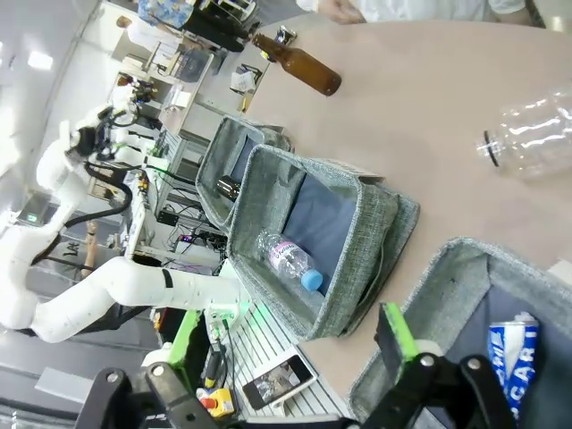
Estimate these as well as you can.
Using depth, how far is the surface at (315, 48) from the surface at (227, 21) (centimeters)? 345.2 centimeters.
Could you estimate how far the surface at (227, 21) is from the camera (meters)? 3.401 meters.
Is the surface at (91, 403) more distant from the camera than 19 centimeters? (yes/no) No.
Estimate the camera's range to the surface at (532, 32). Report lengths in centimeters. 28.8 centimeters.
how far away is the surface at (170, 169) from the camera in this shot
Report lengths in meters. 2.056 meters.
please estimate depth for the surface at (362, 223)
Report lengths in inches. 13.8 inches.
